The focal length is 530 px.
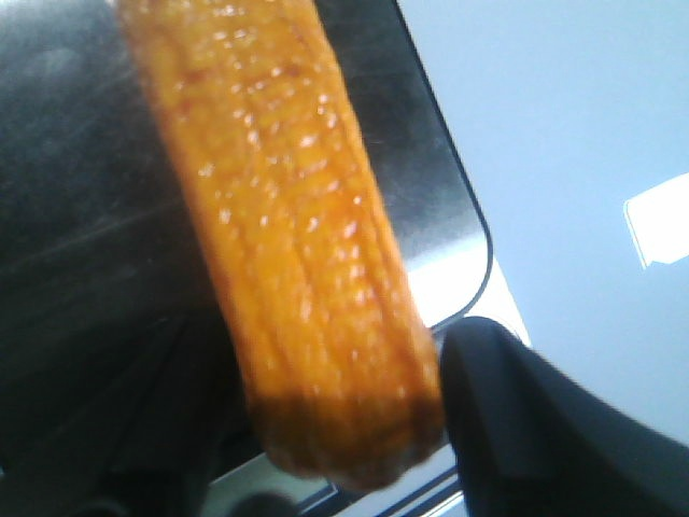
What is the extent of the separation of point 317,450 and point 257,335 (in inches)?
0.92

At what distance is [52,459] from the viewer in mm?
72

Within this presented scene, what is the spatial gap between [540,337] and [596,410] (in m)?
0.132

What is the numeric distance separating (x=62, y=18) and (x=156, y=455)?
0.341ft

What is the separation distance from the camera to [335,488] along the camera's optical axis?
0.152 m

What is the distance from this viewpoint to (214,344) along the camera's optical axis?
10.3cm

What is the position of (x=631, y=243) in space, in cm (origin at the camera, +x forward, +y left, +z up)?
(21.9, -11.8, -0.4)

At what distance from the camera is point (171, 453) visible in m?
0.075

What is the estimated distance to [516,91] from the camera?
206mm

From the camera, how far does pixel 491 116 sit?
0.663ft

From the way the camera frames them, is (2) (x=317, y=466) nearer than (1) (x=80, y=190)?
Yes

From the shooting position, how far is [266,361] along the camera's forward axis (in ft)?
0.318

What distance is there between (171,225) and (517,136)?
0.137 metres

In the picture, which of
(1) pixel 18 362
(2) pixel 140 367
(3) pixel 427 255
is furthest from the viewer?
(3) pixel 427 255

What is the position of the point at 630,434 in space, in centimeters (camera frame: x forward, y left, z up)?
(7.3, -3.9, -2.7)

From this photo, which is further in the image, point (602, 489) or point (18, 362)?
point (18, 362)

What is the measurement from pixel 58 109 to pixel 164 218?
3.4 cm

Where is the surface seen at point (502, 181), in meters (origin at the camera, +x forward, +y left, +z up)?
(0.202, -0.060, 0.020)

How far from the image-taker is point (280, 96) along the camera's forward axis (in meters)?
0.101

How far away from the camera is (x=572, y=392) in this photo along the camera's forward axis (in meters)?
0.083

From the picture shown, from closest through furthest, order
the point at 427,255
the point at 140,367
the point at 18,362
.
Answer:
the point at 140,367
the point at 18,362
the point at 427,255

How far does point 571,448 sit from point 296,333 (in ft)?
0.157
